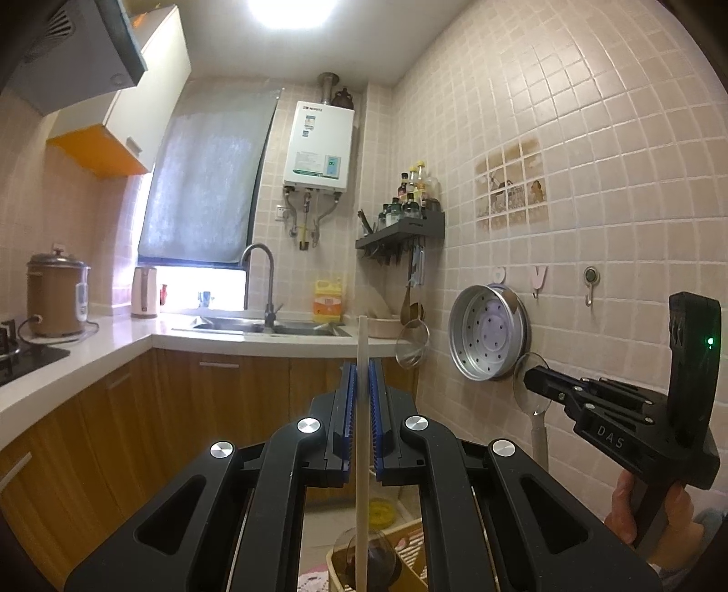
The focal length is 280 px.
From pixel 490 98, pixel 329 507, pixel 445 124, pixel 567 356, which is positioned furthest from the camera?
pixel 329 507

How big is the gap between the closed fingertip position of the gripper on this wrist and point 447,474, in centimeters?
7.5

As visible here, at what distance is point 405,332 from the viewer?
1.06 meters

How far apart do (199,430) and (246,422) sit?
7.80 inches

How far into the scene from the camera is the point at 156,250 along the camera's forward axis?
1203 mm

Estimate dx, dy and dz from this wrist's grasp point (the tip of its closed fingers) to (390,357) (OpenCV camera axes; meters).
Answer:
(0.100, 0.178, 0.911)

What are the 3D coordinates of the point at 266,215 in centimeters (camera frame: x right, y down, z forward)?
(-52.8, -46.6, 141.0)

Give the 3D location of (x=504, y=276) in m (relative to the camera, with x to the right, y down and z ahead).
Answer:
(0.387, -0.069, 0.700)

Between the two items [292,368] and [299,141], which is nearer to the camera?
[292,368]

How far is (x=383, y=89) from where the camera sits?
1.41 m

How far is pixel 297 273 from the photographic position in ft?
4.86

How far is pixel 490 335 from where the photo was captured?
739mm

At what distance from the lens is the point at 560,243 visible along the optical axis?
519 millimetres

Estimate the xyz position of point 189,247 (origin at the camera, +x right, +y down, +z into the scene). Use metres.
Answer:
(-0.940, -0.292, 1.274)

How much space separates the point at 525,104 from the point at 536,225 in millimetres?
374

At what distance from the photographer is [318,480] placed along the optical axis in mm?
66

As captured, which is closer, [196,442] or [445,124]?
[196,442]

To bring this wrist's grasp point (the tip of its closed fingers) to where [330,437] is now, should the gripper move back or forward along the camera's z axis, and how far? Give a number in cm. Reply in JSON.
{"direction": "back", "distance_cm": 5.3}

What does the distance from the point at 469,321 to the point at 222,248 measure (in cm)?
124.8

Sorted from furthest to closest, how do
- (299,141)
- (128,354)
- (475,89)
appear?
(299,141)
(475,89)
(128,354)

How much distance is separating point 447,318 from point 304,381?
54.9 cm

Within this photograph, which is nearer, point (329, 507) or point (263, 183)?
point (329, 507)

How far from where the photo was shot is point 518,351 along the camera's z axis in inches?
23.87

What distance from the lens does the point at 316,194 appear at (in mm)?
1443

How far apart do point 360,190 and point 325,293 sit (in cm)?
58.2

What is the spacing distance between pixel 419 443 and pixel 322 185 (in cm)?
146.5

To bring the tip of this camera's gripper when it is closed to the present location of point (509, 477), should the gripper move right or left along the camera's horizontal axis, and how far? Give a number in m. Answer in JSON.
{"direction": "right", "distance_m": 0.037}
